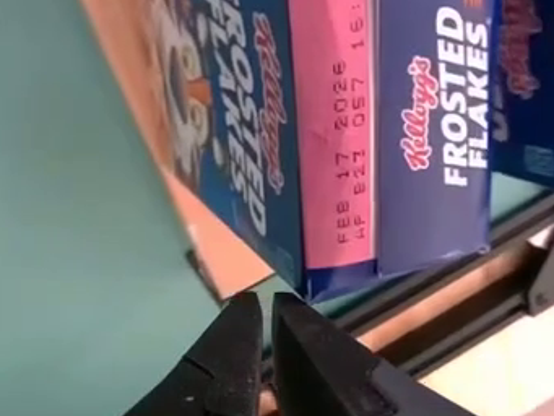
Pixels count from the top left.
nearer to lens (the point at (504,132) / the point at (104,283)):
the point at (504,132)
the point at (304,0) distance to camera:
3 inches
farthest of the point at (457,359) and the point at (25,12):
the point at (457,359)
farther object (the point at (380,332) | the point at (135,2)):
the point at (380,332)
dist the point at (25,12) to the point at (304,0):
7 inches
